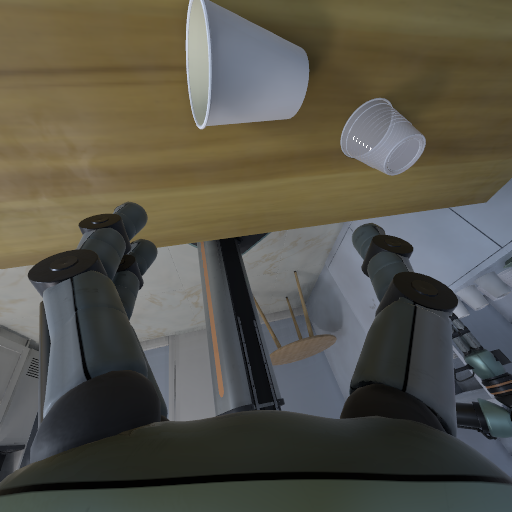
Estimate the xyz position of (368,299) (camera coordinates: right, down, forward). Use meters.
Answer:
(0.782, 0.302, 1.479)

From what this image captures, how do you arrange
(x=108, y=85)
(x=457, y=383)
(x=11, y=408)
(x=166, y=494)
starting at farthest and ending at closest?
(x=11, y=408), (x=457, y=383), (x=108, y=85), (x=166, y=494)

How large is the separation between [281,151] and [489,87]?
0.28 metres

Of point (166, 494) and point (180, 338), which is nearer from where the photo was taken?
point (166, 494)

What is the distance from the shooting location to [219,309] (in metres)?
0.70

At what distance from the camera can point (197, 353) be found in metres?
2.21

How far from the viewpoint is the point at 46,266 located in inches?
2.57

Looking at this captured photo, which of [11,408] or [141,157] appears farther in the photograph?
[11,408]

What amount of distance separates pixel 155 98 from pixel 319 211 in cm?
27.7

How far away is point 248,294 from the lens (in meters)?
0.85

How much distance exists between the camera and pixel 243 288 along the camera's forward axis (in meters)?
0.85

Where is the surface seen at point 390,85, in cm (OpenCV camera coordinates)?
(15.5, -19.7, 24.6)

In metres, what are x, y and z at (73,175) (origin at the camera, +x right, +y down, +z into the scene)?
(-0.200, -0.088, 0.234)

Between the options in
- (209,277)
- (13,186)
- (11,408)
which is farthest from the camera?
(11,408)

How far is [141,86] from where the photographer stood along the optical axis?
7.61 inches

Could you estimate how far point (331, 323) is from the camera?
2039 mm

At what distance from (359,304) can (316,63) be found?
1638mm

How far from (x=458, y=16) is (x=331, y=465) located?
14.87 inches

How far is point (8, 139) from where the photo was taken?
0.649 ft

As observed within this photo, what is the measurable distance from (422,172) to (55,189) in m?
0.53

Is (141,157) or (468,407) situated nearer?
(141,157)

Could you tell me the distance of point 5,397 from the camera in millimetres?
1447

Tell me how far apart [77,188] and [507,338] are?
5.491 ft
